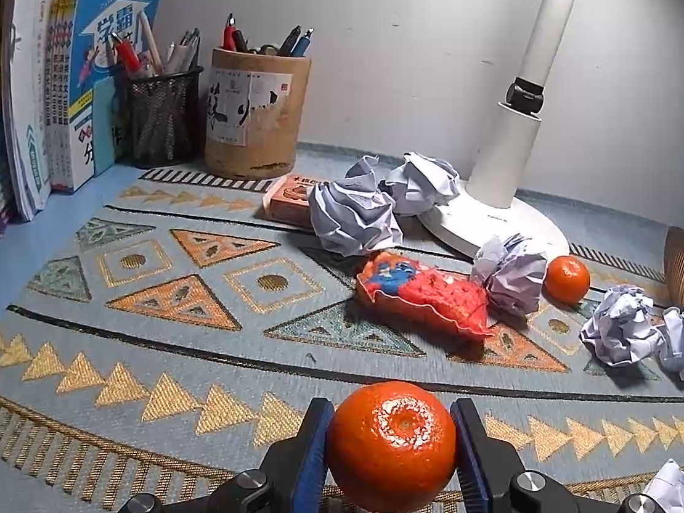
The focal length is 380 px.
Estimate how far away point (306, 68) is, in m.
0.284
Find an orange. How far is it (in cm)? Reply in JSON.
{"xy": [391, 435], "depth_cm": 9.6}
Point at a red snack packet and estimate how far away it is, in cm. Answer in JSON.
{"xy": [398, 285], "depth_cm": 21.2}
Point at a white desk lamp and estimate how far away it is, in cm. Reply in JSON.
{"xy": [487, 209], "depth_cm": 34.5}
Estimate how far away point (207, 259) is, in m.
0.224
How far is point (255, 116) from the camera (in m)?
0.282
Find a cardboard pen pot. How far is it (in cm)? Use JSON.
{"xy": [254, 92], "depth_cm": 26.8}
